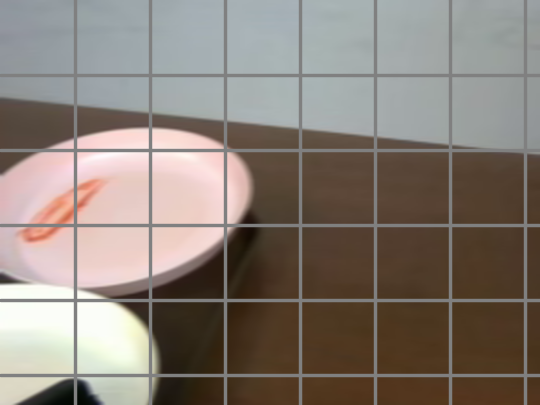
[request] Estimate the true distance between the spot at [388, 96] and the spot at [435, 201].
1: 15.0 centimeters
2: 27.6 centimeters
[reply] 1
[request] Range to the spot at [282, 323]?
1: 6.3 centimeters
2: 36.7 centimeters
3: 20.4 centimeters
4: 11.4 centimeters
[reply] 2
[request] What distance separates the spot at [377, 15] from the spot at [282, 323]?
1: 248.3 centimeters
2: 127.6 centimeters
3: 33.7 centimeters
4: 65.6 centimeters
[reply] 3
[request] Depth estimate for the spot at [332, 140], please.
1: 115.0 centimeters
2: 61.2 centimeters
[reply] 2
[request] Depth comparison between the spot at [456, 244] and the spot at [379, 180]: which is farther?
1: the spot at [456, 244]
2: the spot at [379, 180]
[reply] 2
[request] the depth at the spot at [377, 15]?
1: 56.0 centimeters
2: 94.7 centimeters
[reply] 1
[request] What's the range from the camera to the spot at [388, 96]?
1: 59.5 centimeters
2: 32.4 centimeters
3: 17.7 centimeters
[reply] 1
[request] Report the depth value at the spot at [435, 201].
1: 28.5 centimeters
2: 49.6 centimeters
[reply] 2
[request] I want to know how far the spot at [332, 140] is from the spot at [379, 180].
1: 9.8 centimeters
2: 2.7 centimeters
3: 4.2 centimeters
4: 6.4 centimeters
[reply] 1
